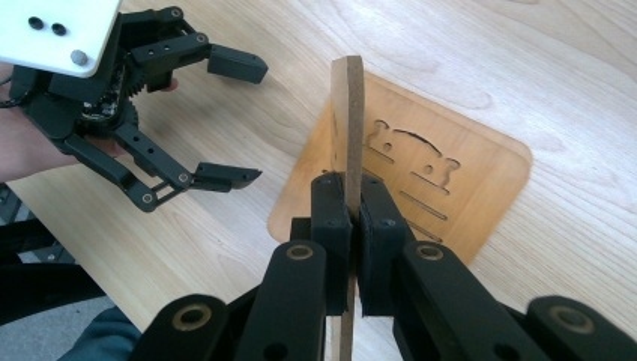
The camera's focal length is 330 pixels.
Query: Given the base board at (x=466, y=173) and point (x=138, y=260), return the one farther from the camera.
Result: Point (x=138, y=260)
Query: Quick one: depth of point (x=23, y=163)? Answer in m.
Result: About 0.179 m
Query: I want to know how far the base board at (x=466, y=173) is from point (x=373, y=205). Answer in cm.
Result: About 14.9 cm
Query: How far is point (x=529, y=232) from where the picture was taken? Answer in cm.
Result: About 20.8 cm
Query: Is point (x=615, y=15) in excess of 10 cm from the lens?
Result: Yep
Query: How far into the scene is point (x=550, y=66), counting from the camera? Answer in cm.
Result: About 19.9 cm
